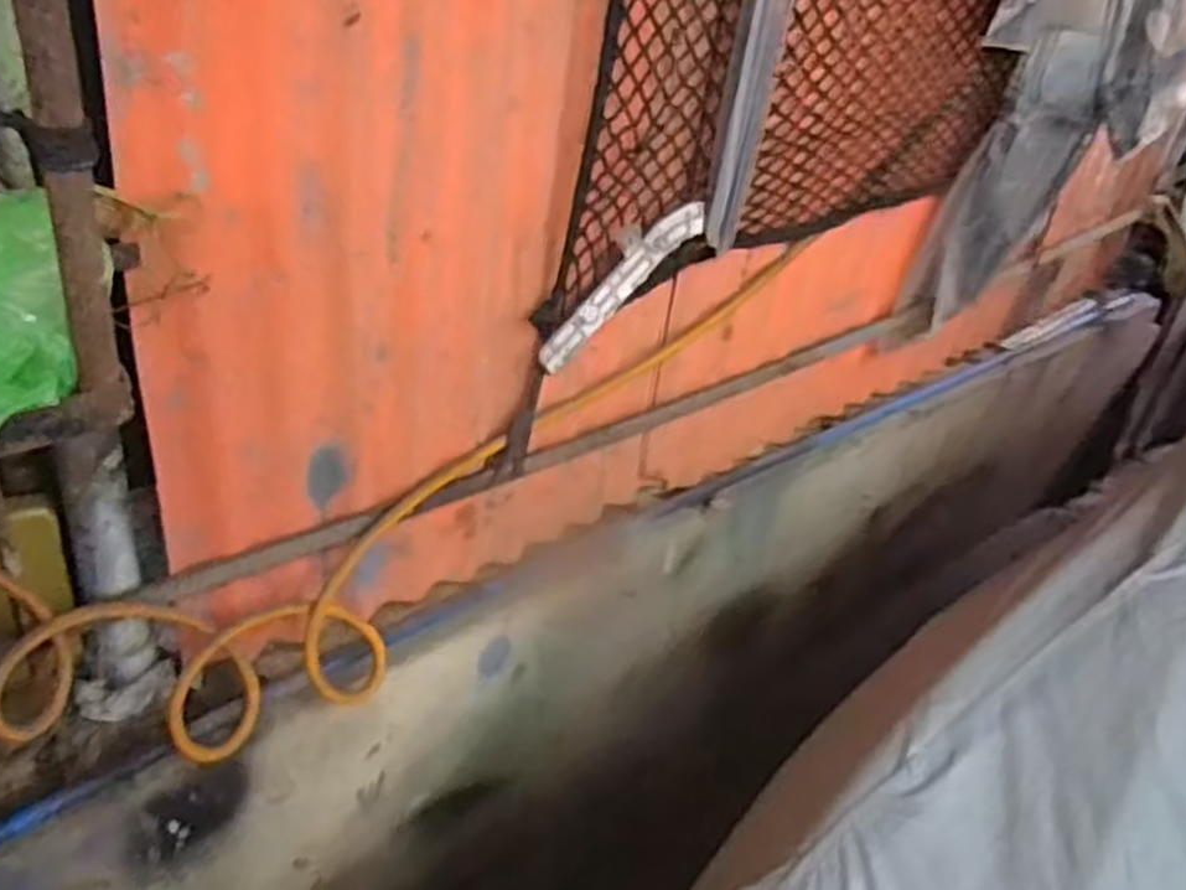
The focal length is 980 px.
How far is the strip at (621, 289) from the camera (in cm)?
114.1
